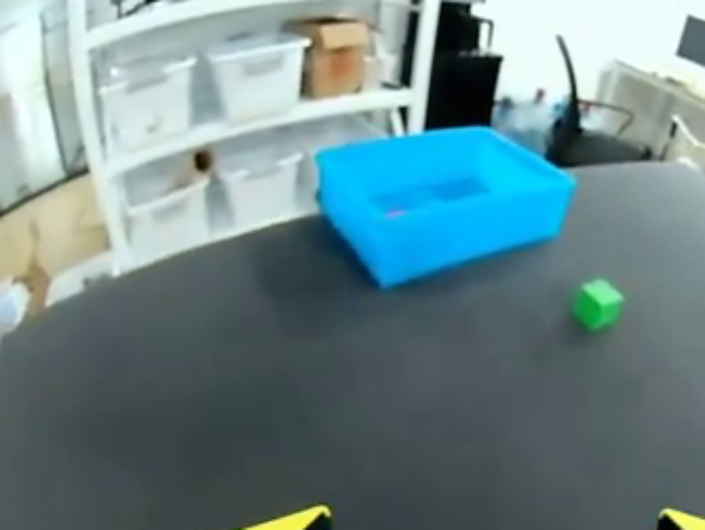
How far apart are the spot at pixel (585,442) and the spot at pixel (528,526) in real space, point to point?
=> Around 8.0 centimeters.
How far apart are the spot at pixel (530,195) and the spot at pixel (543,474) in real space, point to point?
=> Around 26.9 centimeters.
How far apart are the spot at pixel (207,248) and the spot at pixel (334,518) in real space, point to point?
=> Around 32.5 centimeters.
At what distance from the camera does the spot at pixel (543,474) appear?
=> Depth: 24.0 centimeters.
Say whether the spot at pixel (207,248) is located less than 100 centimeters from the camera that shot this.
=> yep
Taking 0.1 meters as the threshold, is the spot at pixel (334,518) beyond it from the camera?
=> yep
